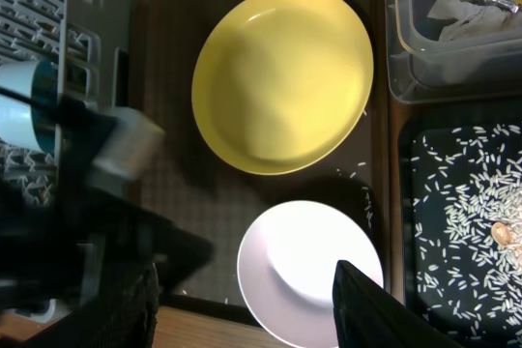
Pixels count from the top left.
Ignoring left-right and up-down, how far ahead of the fingers along the approach axis is the black tray at 441,119? (in m)
Answer:
0.181 metres from the fingertips.
Ignoring left-right and up-down, how far ahead of the fingers along the approach axis is the white bowl at 301,236? (in m)
Answer:
0.175 metres from the fingertips.
Ignoring left-right and up-down, how far ahead of the fingers along the approach axis is the plate at 284,73? (in m)
Answer:
0.261 metres from the fingertips.
need to line up on the plate at 284,73, how much each way
(in m)
Answer:
0.042 metres right and 0.030 metres up to line up with the plate at 284,73.
What's the planar correction from the current tool axis to the black tray at 441,119? (in m)
Answer:
0.163 metres right and 0.004 metres up, then it's aligned.
